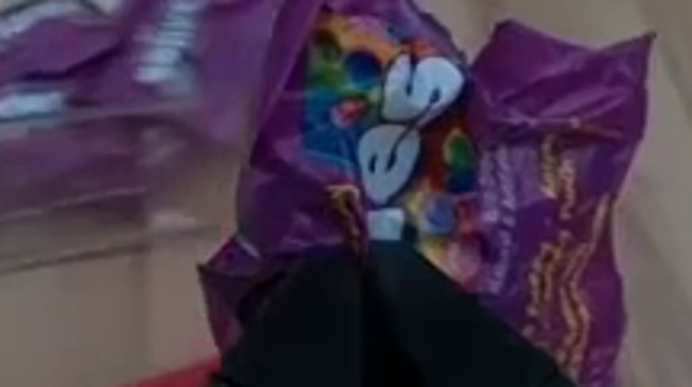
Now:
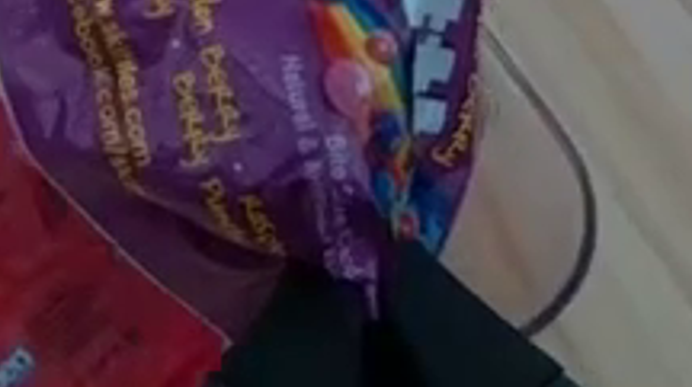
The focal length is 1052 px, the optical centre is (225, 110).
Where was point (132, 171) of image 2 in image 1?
moved
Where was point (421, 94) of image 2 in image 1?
moved
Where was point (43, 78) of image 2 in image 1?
moved
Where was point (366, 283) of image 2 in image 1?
on the gripper
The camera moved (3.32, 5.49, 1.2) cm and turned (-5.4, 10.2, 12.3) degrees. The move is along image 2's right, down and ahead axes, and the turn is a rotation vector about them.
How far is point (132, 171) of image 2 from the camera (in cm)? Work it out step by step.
In image 1: it moved, so can't triangulate
Estimated depth ≈ 9.9 cm
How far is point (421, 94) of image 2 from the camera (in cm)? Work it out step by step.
In image 1: it moved, so can't triangulate
Estimated depth ≈ 10.1 cm
